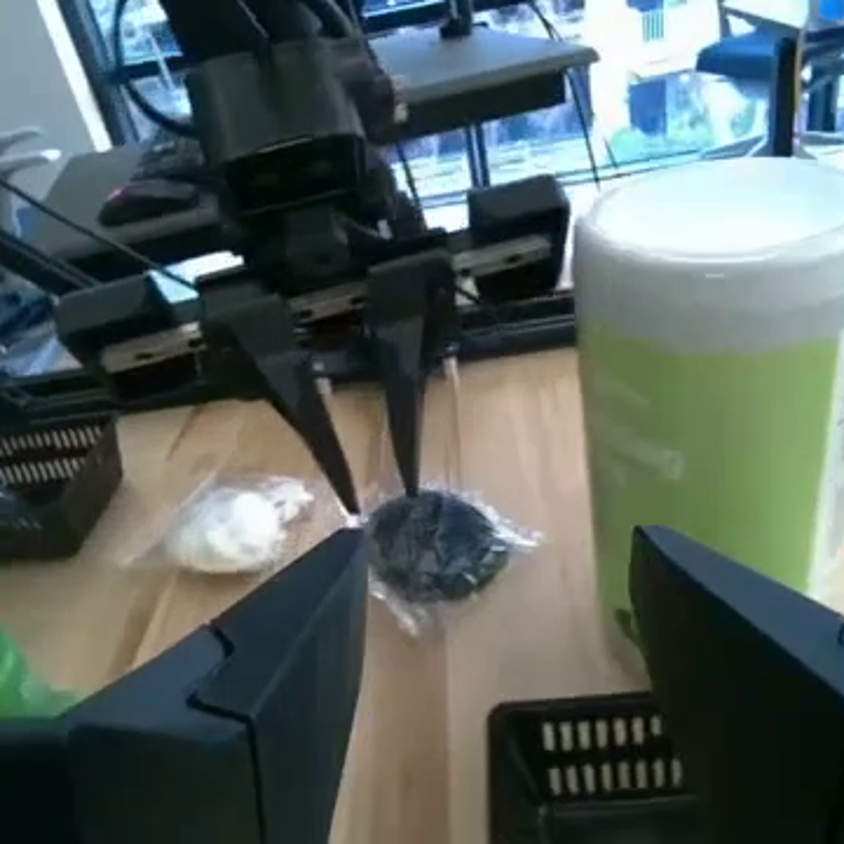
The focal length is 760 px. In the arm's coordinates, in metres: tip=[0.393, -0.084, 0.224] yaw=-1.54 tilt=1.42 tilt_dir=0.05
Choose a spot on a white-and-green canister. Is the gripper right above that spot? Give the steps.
White-and-green canister: pixel (742, 373)
Going straight down, the gripper lands: below the picture
Error right in the picture ≈ 0.077 m
Error up in the picture ≈ 0.129 m
Picture right, in the arm's axes = (cos(yaw), sin(yaw)) = (cos(-1.54), sin(-1.54)) = (0.031, -1.000)
Picture up, in the arm's axes = (-sin(yaw), cos(yaw)) = (1.000, 0.031)
Move = error right * picture right + error up * picture up = 0.077 * (0.031, -1.000) + 0.129 * (1.000, 0.031) = (0.131, -0.073) m
Goal = tip + move = (0.393, -0.084) + (0.131, -0.073) = (0.524, -0.157) m
Length of the move = sqrt(0.131^2 + (-0.073)^2) = 0.150 m
Lined up (within 0.02 m)? 0.150 >= 0.02, so no
